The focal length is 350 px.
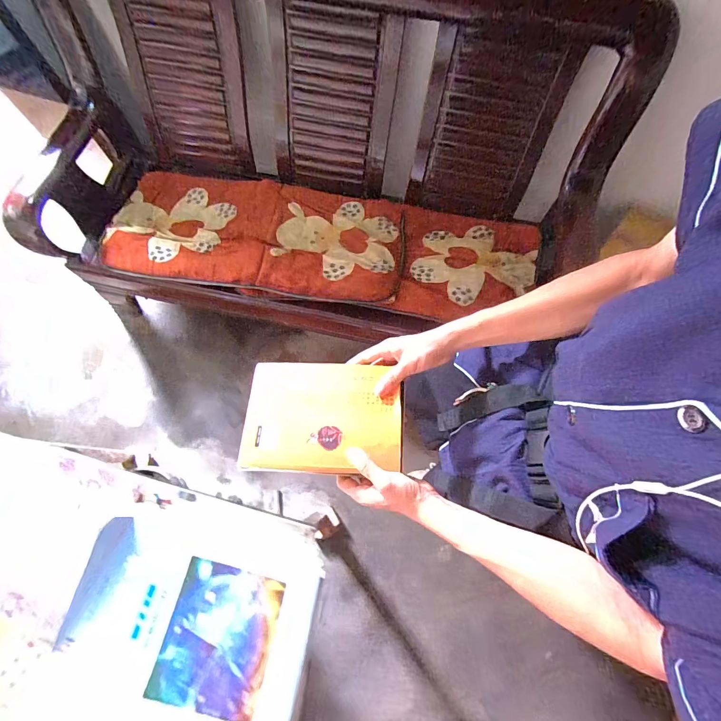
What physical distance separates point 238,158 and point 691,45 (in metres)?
1.341

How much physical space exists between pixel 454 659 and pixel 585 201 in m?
1.537

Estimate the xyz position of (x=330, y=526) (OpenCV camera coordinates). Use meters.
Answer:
(-0.101, 0.554, 1.175)

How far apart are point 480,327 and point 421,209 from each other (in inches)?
34.98

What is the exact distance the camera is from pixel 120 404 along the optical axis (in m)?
1.310

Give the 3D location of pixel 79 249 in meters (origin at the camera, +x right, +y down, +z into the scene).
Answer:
(-0.893, -0.353, 1.118)

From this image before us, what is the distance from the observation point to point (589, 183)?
3.606ft

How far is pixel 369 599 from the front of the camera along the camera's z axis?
1.163 m

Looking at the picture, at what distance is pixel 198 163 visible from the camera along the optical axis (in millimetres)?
1342

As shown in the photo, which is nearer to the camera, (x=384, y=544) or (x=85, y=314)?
(x=384, y=544)

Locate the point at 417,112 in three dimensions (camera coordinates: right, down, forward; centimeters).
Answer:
(17.7, -77.3, 109.3)

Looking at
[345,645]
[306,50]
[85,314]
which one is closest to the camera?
[306,50]

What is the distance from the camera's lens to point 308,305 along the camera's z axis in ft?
3.725

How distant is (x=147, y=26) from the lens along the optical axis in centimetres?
96.8

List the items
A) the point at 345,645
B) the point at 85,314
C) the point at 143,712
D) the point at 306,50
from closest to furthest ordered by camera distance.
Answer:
the point at 143,712 → the point at 306,50 → the point at 345,645 → the point at 85,314

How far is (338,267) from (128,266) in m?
0.669

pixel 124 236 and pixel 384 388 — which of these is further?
pixel 124 236

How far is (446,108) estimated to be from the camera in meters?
0.999

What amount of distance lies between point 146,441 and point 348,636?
0.955 m

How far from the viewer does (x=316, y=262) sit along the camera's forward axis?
1.118 m

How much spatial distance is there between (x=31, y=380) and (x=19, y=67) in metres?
1.014

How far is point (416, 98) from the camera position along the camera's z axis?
1.053m
